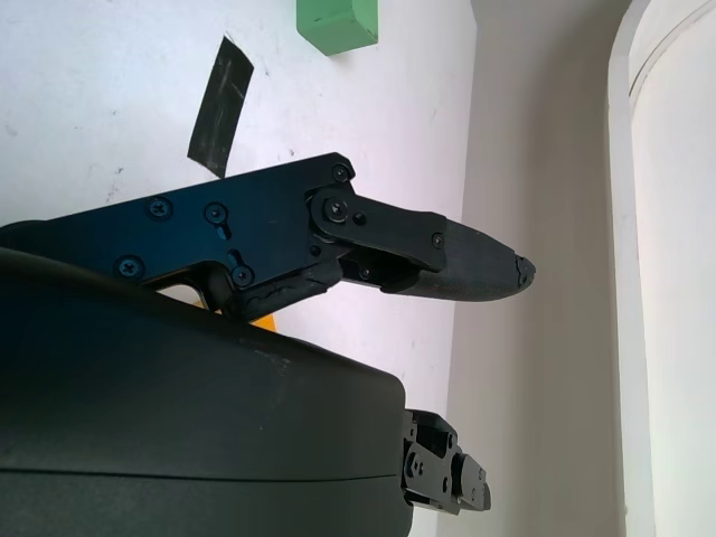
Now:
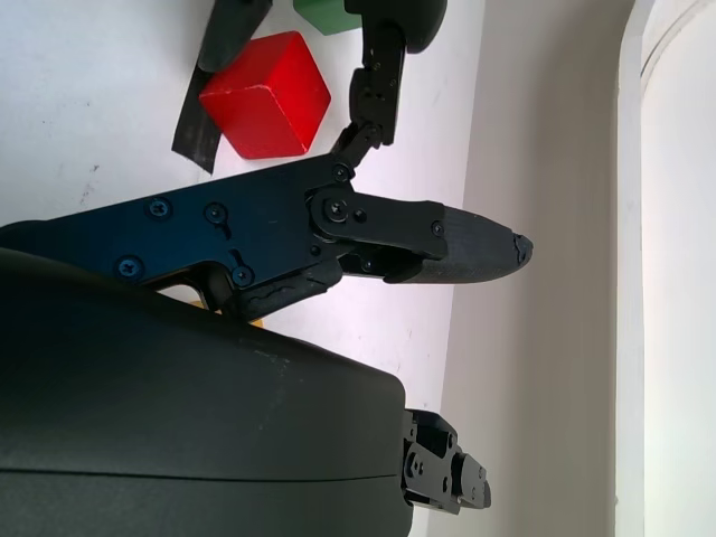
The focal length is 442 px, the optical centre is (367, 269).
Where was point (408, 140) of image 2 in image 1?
[406, 153]
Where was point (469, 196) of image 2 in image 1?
[468, 211]
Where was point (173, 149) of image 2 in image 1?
[189, 156]
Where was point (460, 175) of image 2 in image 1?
[458, 191]
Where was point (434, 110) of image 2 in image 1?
[432, 128]
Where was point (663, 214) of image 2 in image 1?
[658, 224]
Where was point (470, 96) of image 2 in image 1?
[466, 116]
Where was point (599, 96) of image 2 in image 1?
[590, 113]
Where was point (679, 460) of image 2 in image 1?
[686, 469]
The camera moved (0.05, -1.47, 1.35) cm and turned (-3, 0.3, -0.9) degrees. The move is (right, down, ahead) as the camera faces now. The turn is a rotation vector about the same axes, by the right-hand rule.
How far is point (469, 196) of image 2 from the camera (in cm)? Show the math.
Same point in image 1: (468, 211)
Lens distortion: small
With the camera's turn undone = (468, 211) rotated by (3, -0.3, 0.9) degrees = (467, 189)
Shift in y = 189 - 196 = -7 px, too small to triangulate
Depth ~ 76.7 cm
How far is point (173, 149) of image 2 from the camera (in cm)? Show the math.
Same point in image 1: (189, 156)
Lens distortion: small
With the camera's turn undone = (189, 156) rotated by (3, -0.3, 0.9) degrees = (186, 128)
Shift in y = 128 - 149 = -21 px
Pixels from centre = 128 - 269 = -141 px
Depth = (focal length * move down - pixels from centre * move ahead) / shift = (442 * (-1.47) - (-141) * 1.35) / (-21) = (-649.74 - (-190.35)) / (-21) = -459.39 / (-21) = 21.9 cm
